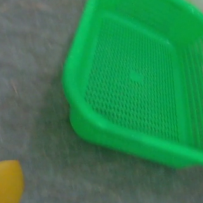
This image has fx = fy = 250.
Question: how far in front of the tool tip is the green basket seen at [141, 85], along the approach
Give it in m. Round it. Return JSON.
Answer: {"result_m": 0.33}

Question: Is the green basket seen at [141, 85] left or right of the gripper, and by how much (m)? Round it. Return JSON. Use signs: + is right.
Answer: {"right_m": 0.02}

